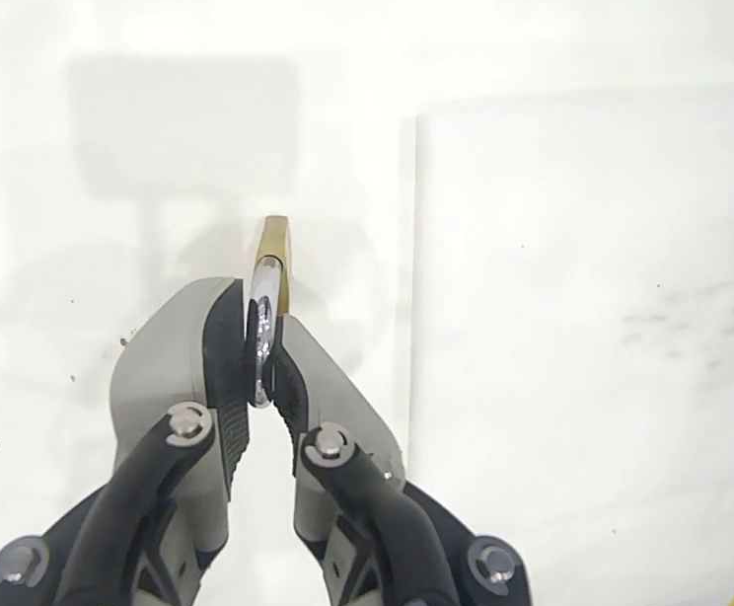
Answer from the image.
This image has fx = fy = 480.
Which is the far one, pixel (337, 335) or pixel (209, 200)? Pixel (337, 335)
Report the depth value at pixel (480, 313). In cm, please. 19.6cm
How distant is pixel (311, 394) from pixel (351, 190) in cm? 9.0cm
Pixel (311, 394) or pixel (664, 27), farther from camera? Pixel (664, 27)
